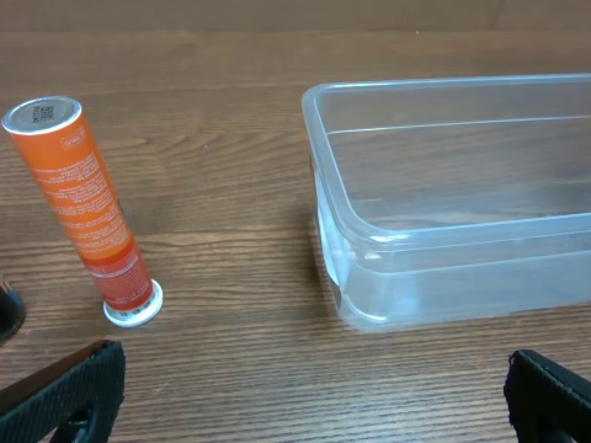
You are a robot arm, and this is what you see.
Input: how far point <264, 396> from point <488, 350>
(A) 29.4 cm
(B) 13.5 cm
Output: (B) 13.5 cm
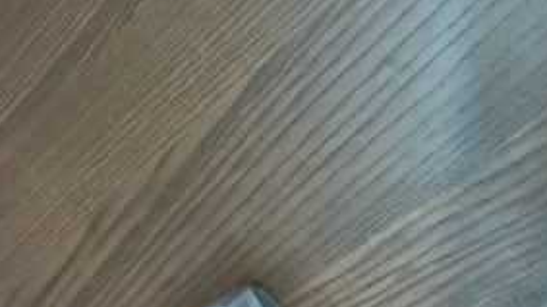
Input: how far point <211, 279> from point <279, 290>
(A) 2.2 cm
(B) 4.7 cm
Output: (B) 4.7 cm
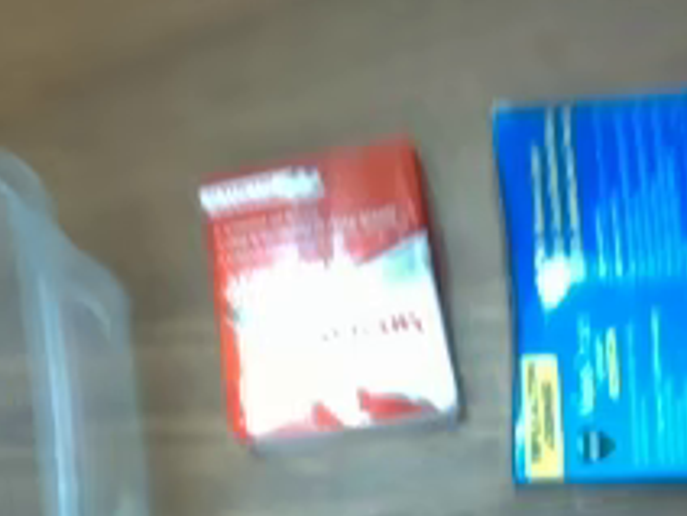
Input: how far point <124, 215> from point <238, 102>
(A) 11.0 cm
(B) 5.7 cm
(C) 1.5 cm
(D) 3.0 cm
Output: (B) 5.7 cm
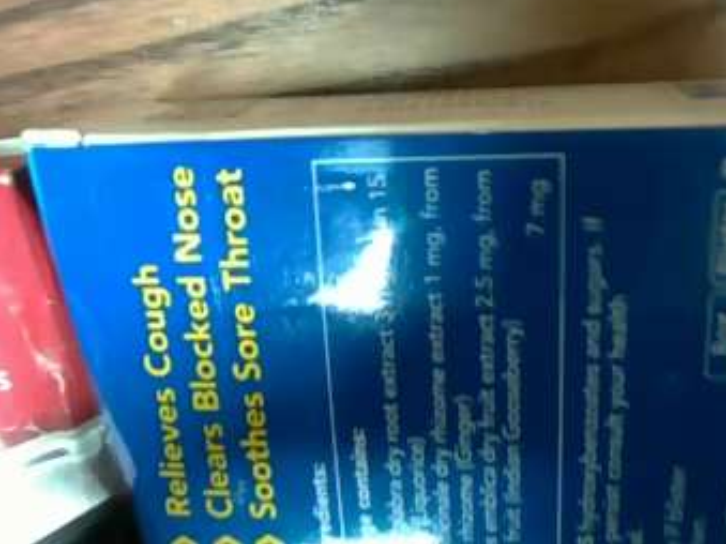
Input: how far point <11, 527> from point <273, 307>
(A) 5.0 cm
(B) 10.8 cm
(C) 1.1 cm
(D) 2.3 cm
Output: (A) 5.0 cm
